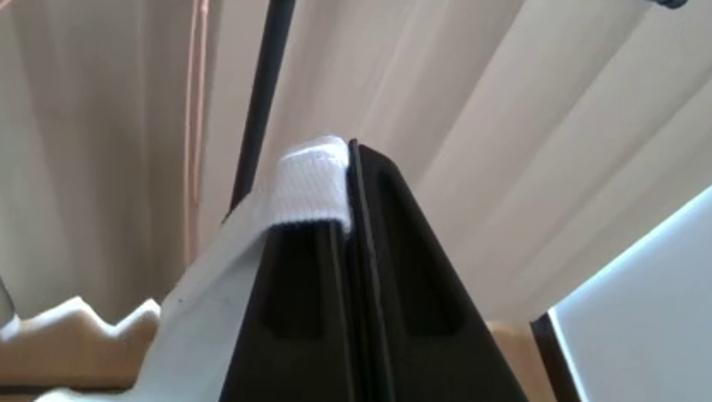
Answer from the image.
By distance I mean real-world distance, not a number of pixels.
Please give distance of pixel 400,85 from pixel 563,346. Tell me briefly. The 3D distance between pixel 400,85 and pixel 563,346 comes to 1.136m.
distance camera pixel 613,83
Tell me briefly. The range from the camera to pixel 613,83 is 0.972m.
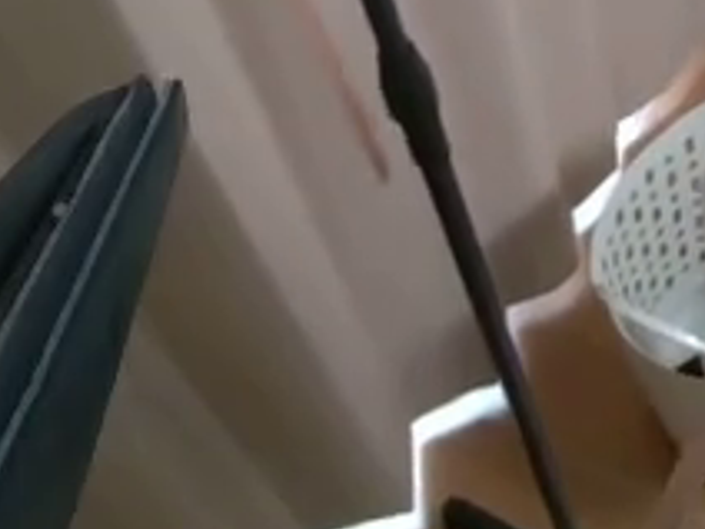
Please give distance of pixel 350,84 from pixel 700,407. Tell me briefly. The 3D distance between pixel 350,84 and pixel 700,407 comes to 0.498m.
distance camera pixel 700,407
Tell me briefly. The range from the camera to pixel 700,407 is 1.124m.
